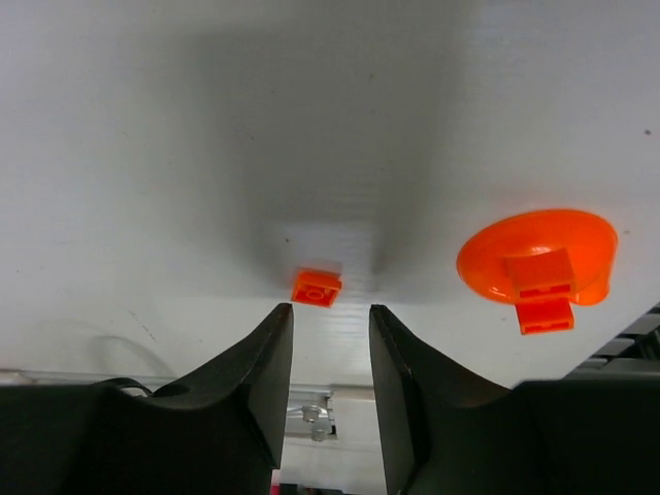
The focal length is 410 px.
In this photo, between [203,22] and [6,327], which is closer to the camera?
[203,22]

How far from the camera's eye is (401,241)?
0.416 ft

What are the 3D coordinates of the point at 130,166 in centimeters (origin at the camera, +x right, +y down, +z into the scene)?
(-5.4, -2.3, 10.6)

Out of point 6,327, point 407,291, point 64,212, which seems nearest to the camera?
point 64,212

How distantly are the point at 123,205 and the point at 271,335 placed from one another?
0.059 meters

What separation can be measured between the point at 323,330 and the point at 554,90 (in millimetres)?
132

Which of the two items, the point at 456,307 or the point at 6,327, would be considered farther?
the point at 6,327

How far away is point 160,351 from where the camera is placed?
217 mm

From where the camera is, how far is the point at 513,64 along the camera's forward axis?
7.8 cm

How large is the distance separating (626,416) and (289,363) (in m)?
0.118

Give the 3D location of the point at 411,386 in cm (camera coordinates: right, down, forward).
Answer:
(1.4, 2.5, 7.5)

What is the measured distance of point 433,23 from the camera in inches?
2.86

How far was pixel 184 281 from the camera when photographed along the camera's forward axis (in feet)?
0.504

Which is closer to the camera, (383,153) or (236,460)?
(236,460)

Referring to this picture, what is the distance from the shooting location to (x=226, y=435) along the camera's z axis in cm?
6.1

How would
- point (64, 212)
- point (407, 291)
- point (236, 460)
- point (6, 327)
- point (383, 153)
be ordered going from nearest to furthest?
point (236, 460) → point (383, 153) → point (64, 212) → point (407, 291) → point (6, 327)

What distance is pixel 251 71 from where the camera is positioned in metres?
0.082

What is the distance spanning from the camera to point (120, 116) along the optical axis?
9.3 cm

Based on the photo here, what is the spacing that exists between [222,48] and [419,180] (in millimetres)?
55

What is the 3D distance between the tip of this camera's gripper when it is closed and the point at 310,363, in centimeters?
8.2

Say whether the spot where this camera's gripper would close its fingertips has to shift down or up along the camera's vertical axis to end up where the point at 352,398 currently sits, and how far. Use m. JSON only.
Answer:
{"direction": "down", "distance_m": 0.067}

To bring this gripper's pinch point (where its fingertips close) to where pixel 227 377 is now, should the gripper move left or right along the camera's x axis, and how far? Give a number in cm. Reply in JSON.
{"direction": "left", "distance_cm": 1.9}

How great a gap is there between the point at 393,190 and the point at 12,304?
0.589 feet

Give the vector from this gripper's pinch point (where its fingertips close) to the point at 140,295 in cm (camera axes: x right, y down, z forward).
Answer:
(-7.8, -0.4, 1.6)

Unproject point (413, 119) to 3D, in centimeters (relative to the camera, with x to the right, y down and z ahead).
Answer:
(1.7, -3.0, 9.0)

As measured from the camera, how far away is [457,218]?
0.116m

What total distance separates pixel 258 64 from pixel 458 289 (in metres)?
0.104
